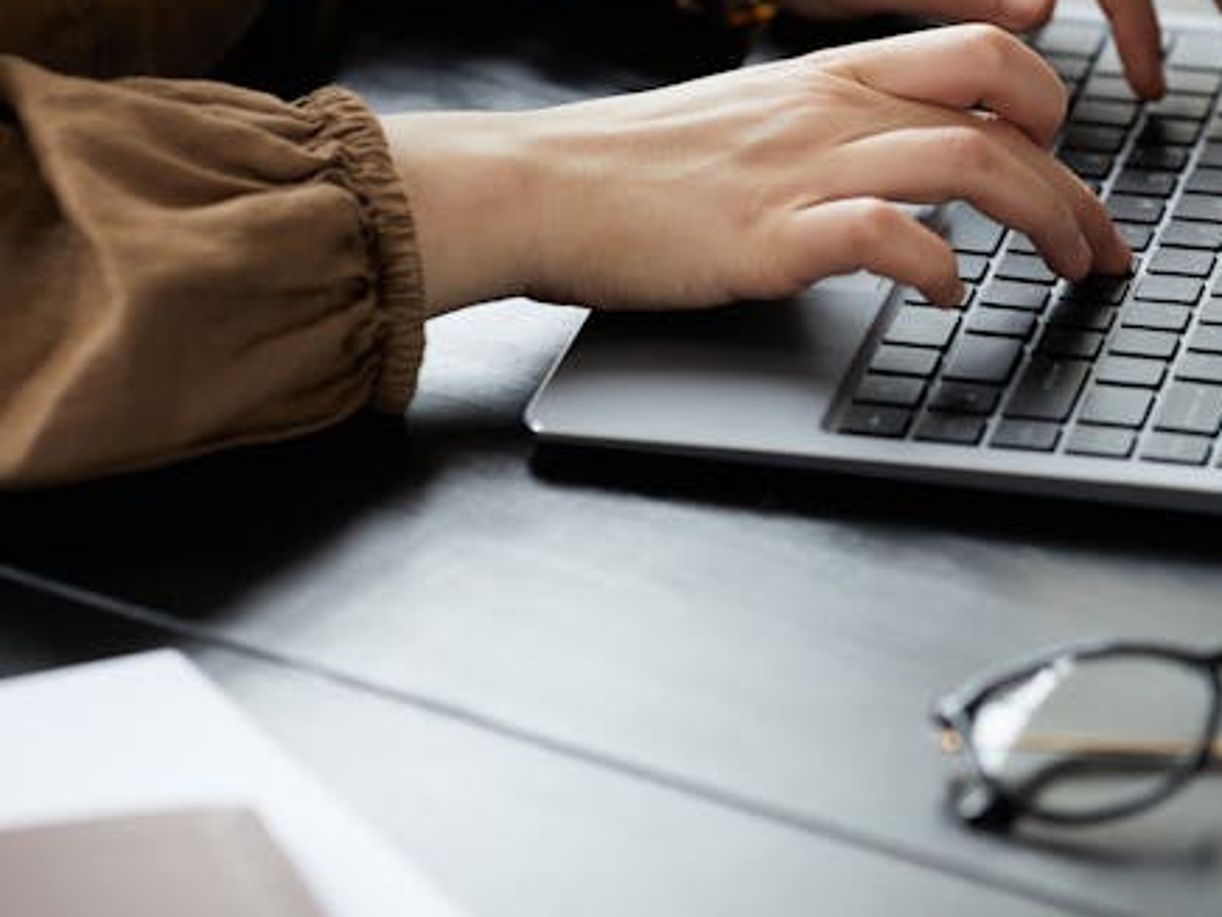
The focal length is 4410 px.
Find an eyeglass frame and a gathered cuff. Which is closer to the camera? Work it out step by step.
Eyeglass frame: at (1209, 744), depth ≈ 101.4 cm
Gathered cuff: at (379, 236), depth ≈ 115.4 cm
Comparison: 101.4 < 115.4
Closer to the camera: eyeglass frame
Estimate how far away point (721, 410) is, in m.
1.136
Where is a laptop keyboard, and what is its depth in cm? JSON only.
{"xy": [1195, 265], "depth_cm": 120.7}
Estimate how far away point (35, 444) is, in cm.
109.9
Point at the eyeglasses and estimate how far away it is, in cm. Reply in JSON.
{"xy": [1181, 713], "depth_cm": 103.1}
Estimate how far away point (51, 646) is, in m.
1.064
